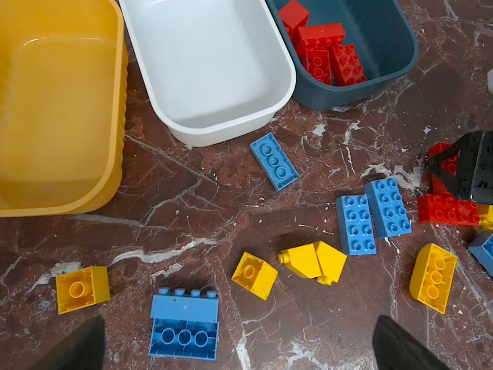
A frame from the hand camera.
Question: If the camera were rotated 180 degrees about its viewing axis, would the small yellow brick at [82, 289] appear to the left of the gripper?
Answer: no

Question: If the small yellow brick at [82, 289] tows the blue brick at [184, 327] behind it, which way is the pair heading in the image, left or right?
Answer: left

